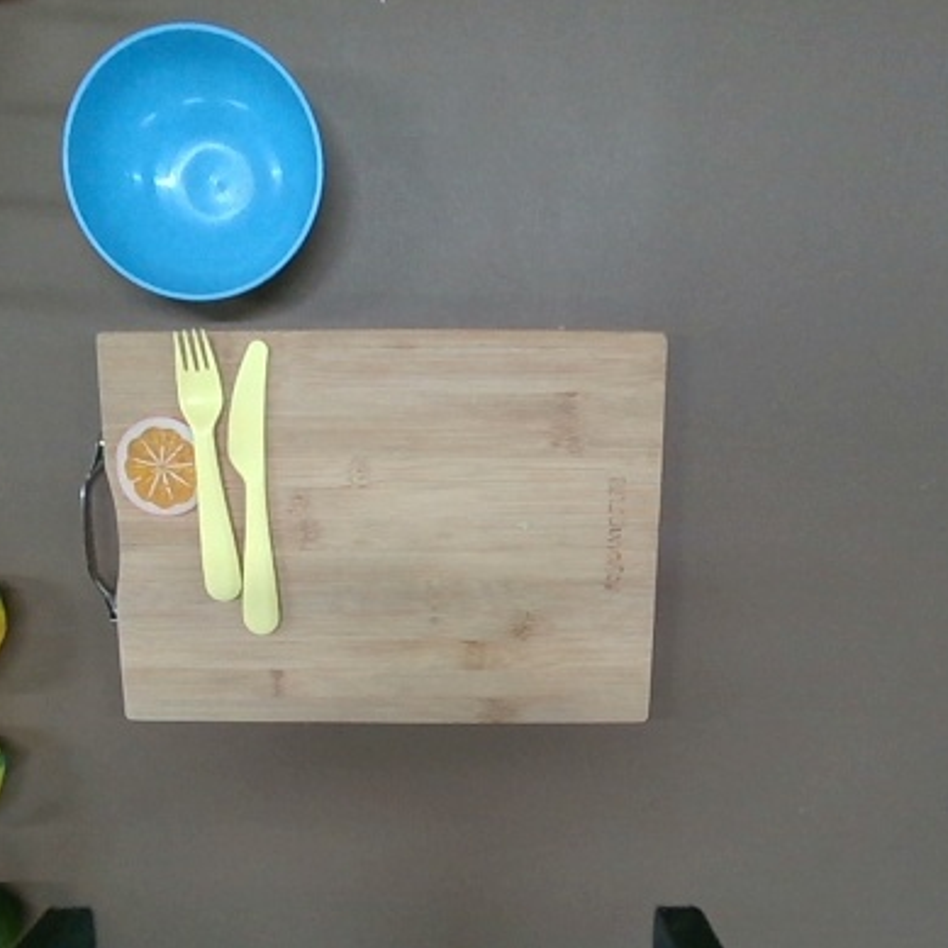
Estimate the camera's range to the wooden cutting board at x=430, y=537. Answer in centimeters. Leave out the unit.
56.3

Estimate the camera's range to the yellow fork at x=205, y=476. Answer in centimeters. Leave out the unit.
54.8

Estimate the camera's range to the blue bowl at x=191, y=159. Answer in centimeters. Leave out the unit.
51.9

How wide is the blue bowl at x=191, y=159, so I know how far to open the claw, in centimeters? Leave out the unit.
13.5

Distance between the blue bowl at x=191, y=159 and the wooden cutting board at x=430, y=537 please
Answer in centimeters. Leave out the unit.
25.0

